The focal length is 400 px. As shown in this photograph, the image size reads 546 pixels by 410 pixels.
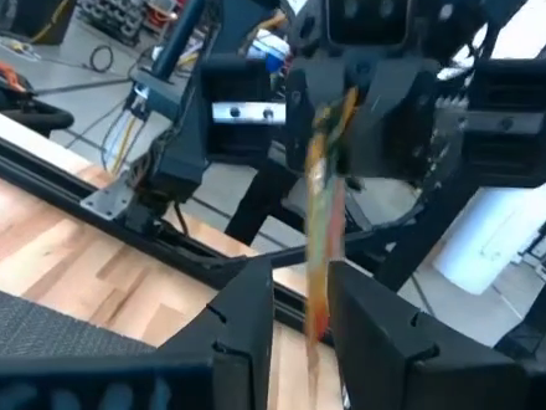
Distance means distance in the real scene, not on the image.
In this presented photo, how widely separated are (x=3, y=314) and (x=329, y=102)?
1.257ft

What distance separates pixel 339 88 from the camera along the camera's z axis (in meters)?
0.195

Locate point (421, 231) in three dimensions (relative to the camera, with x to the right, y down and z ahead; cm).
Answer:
(20.6, 3.7, 56.0)

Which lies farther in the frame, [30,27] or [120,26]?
[120,26]

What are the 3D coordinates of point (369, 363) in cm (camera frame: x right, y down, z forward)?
(1.8, 3.0, 7.7)

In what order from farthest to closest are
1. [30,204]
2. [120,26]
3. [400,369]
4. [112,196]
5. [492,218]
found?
[120,26]
[492,218]
[112,196]
[30,204]
[400,369]

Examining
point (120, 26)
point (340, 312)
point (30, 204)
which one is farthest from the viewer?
point (120, 26)

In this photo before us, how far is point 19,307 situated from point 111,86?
4.252 m

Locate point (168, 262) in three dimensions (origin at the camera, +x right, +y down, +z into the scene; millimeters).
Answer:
(-156, 86, 594)

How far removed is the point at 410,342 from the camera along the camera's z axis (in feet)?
0.212

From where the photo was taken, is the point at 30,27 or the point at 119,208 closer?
the point at 119,208

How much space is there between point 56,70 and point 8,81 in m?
2.608

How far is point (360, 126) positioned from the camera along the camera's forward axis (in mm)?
169

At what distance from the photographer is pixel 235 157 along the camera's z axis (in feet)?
0.808

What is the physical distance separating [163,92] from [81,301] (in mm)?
579

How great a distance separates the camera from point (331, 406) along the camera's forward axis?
51.4 centimetres

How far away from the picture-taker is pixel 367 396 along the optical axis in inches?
3.07

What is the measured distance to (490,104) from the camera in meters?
0.197

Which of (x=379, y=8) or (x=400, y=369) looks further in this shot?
(x=379, y=8)

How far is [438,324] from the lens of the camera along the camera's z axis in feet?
0.231

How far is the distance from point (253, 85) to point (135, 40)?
5.808 metres

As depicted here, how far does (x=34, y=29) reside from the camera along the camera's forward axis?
4015mm

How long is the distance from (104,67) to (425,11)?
493.3 cm
